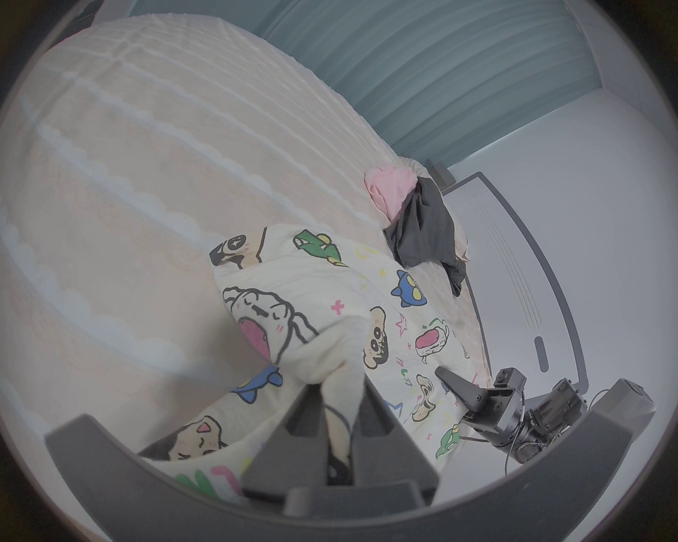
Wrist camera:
what is distance of the point at <244, 288> to the camera
I need it in cm.
=> approx. 9.1 cm
Depth of the point at <475, 269> from the viewer? I need it in cm.
=> approx. 87.2 cm
Of the point at <262, 308> and the point at <219, 232>, is the latter farther from the camera? Yes or no?
=> yes
Find the distance between the point at <475, 269> and the point at <246, 356>. I need it in cm.
=> approx. 112.7 cm
Tell me how far it is between the point at <219, 232> and the point at <262, 308>. I need it in cm.
=> approx. 7.3 cm
